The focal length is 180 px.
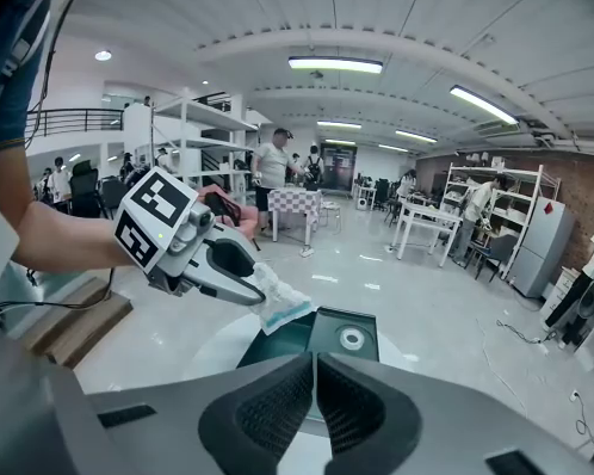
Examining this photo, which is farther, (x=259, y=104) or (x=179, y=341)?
(x=259, y=104)

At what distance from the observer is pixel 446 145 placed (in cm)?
604.3

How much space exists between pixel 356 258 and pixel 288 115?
654.4cm

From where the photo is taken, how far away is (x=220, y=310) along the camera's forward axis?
1.915 m

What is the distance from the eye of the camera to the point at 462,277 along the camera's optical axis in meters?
2.721

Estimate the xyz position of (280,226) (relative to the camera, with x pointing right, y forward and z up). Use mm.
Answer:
(-422, 4740, 300)

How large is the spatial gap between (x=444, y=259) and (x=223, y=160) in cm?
921.4

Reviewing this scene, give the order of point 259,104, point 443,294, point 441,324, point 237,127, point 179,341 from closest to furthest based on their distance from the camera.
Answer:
1. point 179,341
2. point 441,324
3. point 443,294
4. point 237,127
5. point 259,104

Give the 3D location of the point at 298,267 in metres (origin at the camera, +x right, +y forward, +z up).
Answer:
(0.026, 2.898, -0.494)

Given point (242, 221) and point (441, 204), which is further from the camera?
point (441, 204)

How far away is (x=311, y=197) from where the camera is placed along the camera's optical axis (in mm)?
3433

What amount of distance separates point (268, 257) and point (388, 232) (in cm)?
376.5

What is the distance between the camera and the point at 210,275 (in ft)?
0.794

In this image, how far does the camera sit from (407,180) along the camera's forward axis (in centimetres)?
558.9

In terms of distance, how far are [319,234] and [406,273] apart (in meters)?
2.253

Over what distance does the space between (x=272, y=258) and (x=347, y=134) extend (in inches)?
261.95

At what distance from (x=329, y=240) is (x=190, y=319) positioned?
3.171 m

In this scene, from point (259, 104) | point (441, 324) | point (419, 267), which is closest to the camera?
point (441, 324)

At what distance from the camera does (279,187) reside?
152.14 inches

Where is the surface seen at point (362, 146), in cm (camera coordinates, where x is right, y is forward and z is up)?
(264.3, 700.3, 390.5)

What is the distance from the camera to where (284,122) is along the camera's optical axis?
741.4cm

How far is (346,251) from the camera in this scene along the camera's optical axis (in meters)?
3.593

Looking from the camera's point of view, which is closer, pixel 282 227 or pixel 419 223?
pixel 419 223
